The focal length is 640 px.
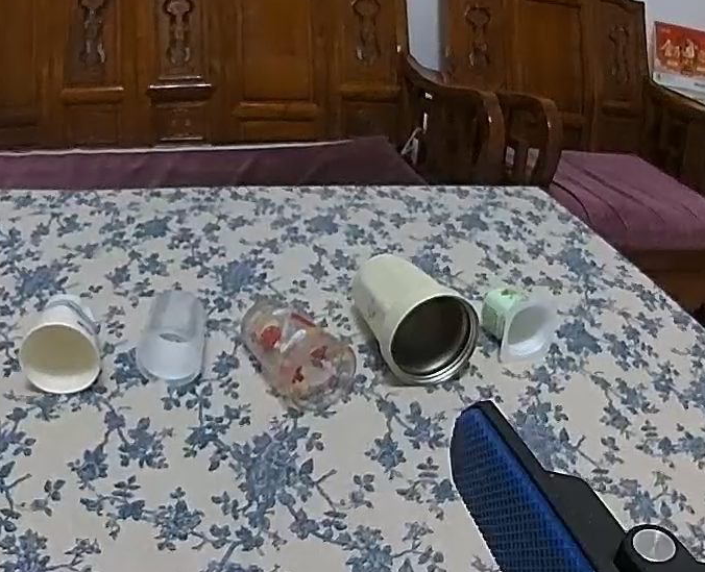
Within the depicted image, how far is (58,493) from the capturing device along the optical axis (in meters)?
0.416

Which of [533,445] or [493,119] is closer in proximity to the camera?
[533,445]

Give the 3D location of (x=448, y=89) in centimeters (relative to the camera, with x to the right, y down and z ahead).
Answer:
(21.7, -40.8, 131.1)

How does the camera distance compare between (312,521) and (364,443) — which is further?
(364,443)

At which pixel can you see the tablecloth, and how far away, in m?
[198,567], 0.386 m

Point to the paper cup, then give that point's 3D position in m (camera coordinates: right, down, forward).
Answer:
[59, 348], at (-0.246, 0.057, 0.504)

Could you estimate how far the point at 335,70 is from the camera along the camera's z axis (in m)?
1.599

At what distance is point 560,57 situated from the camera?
171.9cm

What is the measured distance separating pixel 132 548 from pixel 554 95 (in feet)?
5.581

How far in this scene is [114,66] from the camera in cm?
146.8

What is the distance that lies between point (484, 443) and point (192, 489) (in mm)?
384

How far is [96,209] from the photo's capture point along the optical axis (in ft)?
2.854

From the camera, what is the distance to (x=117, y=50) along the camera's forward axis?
1.460m

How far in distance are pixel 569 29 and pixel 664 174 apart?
49.2 cm

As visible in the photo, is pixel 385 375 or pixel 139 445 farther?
pixel 385 375

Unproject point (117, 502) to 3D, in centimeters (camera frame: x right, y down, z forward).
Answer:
(-16.1, 16.0, 42.0)

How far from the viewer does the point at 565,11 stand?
1686 millimetres

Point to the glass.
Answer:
(297, 369)

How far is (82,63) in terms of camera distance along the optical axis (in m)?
1.447

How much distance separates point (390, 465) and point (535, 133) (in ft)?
3.007
